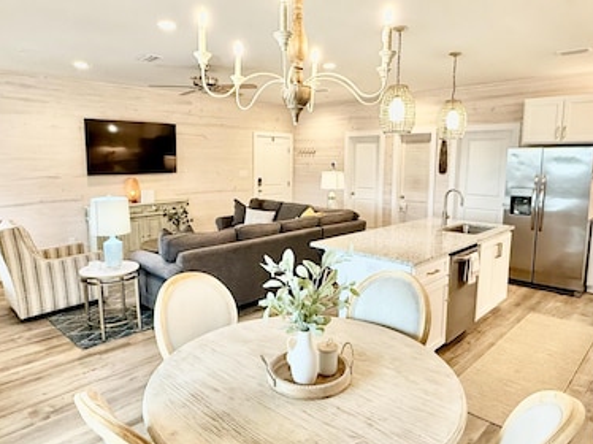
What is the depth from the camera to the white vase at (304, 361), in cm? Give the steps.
Opposite edges: (303, 330), (302, 385)
True span parallel to the image plane ≈ 19.1 cm
Span in the image = sqrt((303 - 302)^2 + (385 - 330)^2) = 55 px
Focal length ≈ 400 px
Depth = focal length * true span / span in the image = 400 * 19.1 / 55 = 138.9 cm
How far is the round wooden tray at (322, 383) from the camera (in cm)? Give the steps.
Opposite edges: (267, 379), (353, 365)
True span parallel to the image plane ≈ 30.6 cm
Span in the image = sqrt((353 - 267)^2 + (379 - 365)^2) = 87 px
Depth = focal length * true span / span in the image = 400 * 30.6 / 87 = 140.7 cm
